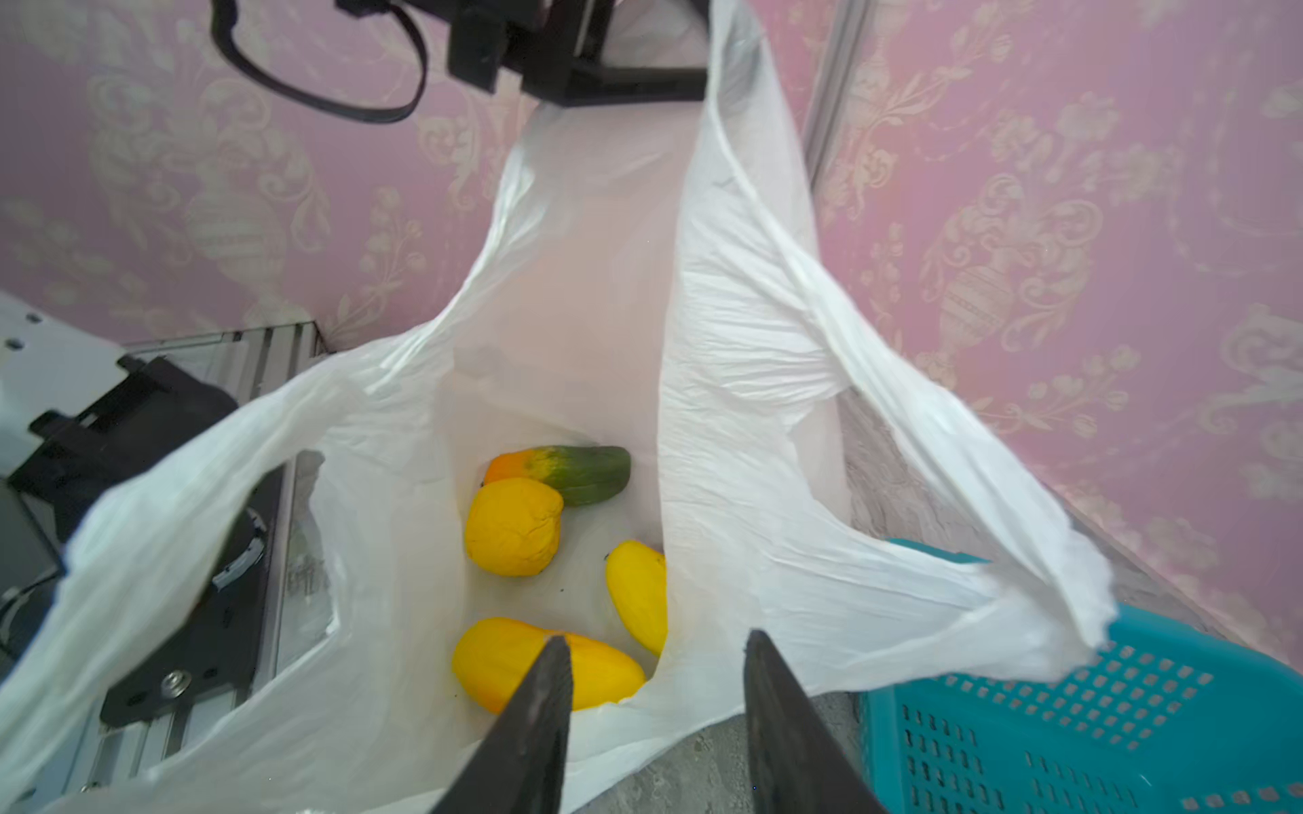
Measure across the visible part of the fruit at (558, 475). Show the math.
Actual span ≈ 12.2 cm
Edge pixels: (486, 474), (629, 476)
Span in pixels = √((629 − 486)² + (476 − 474)²) = 143 px
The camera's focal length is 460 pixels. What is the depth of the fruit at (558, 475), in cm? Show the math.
Distance = focal length × actual span ÷ span in pixels = 460 × 12.2 ÷ 143 = 39.2 cm
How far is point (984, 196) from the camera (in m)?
0.551
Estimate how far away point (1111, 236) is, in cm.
45.5
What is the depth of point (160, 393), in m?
0.264
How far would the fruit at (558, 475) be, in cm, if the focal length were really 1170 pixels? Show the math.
Distance = focal length × actual span ÷ span in pixels = 1170 × 12.2 ÷ 143 = 99.8 cm
